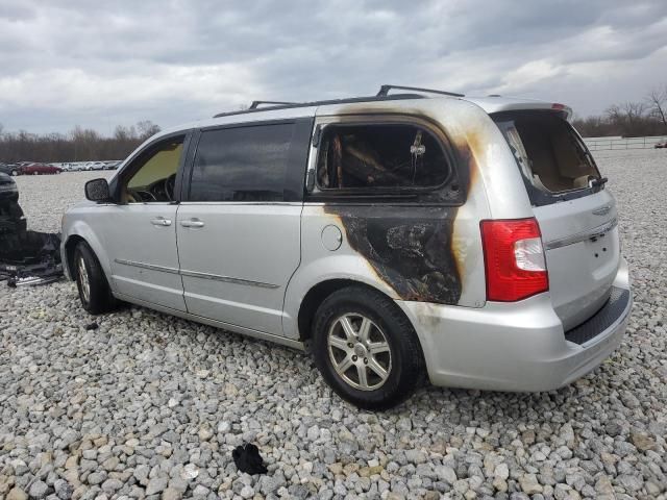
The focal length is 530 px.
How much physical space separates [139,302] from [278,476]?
2638mm

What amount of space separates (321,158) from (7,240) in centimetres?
672

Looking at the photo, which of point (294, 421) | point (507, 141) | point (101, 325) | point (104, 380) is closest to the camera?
point (507, 141)

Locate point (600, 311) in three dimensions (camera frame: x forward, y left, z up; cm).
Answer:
(320, -161, -37)

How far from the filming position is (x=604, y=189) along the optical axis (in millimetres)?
3461

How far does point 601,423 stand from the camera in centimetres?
305

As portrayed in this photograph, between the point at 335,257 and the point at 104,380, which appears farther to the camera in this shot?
the point at 104,380

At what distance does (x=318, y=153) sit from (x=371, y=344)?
1.21 meters

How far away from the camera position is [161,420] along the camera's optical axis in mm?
3279

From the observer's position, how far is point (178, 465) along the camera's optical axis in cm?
281

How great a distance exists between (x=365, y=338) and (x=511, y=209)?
43.8 inches

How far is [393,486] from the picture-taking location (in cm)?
260

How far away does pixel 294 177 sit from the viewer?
3.37 m

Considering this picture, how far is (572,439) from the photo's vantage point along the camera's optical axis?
2.91m

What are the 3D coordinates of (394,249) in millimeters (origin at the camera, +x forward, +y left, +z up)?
(2889, -331, 3)

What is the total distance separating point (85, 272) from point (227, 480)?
10.9 feet

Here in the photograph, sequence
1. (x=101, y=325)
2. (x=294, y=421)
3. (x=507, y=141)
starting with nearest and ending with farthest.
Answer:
1. (x=507, y=141)
2. (x=294, y=421)
3. (x=101, y=325)

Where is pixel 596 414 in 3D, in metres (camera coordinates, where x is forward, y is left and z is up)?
(3.14, -1.55, -0.97)

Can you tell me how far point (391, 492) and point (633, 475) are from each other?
3.86ft

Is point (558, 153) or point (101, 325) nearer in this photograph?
point (558, 153)

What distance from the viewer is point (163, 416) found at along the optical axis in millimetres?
3326

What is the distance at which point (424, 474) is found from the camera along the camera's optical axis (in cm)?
268

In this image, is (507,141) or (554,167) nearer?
(507,141)
